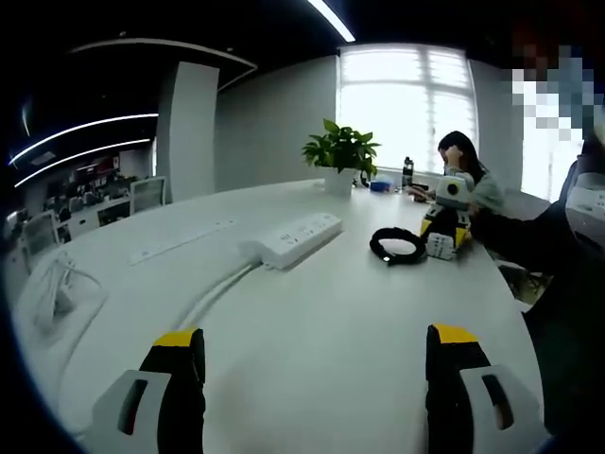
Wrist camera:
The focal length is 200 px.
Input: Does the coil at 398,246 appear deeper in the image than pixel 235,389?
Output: Yes
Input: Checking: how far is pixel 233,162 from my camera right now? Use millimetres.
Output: 3051 millimetres
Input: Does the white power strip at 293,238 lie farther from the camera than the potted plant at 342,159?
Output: No
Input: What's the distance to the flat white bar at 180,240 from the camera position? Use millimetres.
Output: 352 millimetres
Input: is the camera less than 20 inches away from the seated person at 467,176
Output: Yes
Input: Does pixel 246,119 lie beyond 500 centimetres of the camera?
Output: No
